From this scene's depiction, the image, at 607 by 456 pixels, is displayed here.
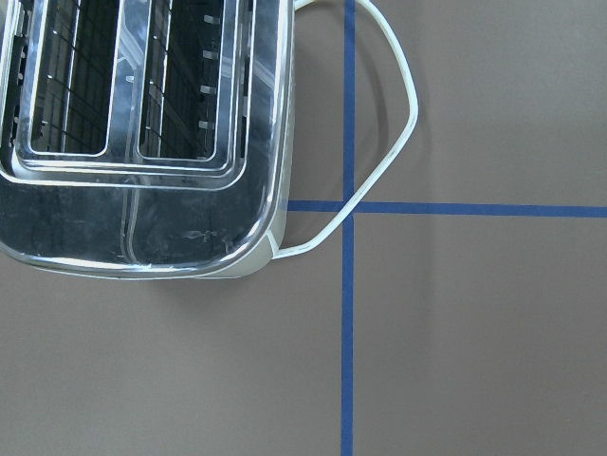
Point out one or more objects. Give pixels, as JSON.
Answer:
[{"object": "white cord", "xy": [400, 144]}]

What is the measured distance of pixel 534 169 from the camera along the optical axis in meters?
0.406

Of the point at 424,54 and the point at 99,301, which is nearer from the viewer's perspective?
the point at 99,301

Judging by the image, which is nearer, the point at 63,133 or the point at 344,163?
the point at 63,133

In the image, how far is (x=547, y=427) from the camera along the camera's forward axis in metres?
0.381

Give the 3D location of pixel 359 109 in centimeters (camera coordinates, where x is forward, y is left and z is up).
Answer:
(41.3, -5.3, 11.3)

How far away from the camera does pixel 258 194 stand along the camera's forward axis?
21.7 cm

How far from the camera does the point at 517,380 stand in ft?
1.265

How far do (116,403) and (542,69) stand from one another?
0.495 m

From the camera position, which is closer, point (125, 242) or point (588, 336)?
point (125, 242)

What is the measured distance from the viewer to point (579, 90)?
16.32 inches

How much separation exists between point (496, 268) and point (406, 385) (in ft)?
0.432

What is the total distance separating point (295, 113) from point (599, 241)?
0.302 metres

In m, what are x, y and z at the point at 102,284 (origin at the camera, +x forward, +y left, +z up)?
(0.395, 0.180, -0.049)

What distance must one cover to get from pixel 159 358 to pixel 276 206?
23.5cm

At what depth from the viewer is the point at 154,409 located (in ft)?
1.255

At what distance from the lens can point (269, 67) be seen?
226 mm

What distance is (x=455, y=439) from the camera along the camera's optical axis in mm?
380
